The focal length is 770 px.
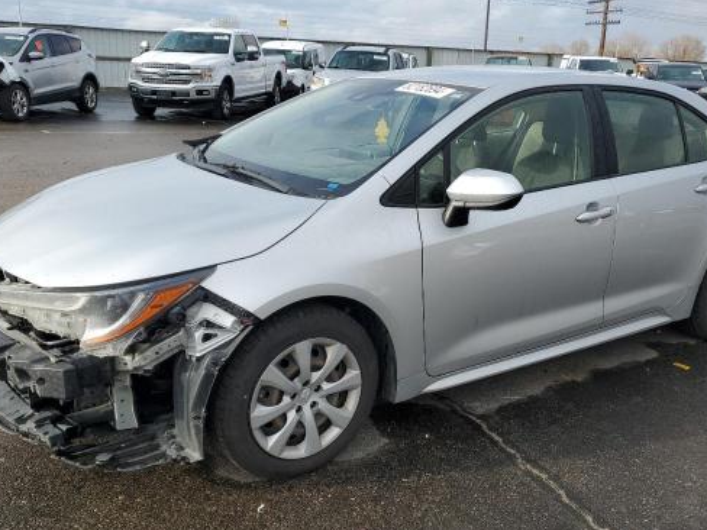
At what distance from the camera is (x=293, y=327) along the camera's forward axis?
2.87 metres

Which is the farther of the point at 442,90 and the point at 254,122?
the point at 254,122

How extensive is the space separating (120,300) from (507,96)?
79.3 inches

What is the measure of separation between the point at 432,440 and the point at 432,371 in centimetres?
32

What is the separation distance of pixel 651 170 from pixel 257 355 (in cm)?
248

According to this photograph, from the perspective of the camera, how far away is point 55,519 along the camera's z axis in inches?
110

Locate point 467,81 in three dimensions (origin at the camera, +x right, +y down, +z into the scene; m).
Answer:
(0.56, -0.90, 3.76)

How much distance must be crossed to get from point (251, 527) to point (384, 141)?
5.77 feet

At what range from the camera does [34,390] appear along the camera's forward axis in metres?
2.68

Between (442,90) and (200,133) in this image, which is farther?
(200,133)

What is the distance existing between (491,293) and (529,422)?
0.69m

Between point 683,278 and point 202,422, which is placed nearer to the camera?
point 202,422

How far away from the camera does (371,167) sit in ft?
10.8

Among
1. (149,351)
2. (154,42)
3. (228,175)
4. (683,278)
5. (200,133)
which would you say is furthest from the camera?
(154,42)

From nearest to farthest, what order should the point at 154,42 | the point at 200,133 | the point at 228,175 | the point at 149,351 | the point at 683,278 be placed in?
the point at 149,351
the point at 228,175
the point at 683,278
the point at 200,133
the point at 154,42

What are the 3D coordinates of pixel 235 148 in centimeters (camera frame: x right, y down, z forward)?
(-61, -60, 400)

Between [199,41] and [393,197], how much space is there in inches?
643

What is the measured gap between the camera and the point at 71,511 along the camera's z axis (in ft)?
9.29

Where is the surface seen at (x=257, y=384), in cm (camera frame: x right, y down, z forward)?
(-35, 44, 284)

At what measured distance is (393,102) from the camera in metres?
3.81

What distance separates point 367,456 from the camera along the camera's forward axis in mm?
3277

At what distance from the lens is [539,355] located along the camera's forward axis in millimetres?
3737

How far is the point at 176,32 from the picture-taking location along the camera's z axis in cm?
1831
